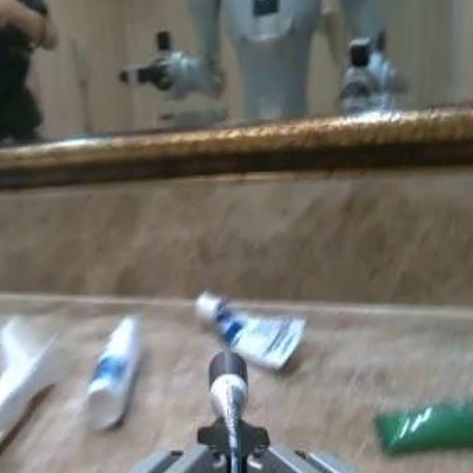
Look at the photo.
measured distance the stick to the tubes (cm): 10.1
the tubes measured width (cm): 4.1
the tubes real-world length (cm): 12.9
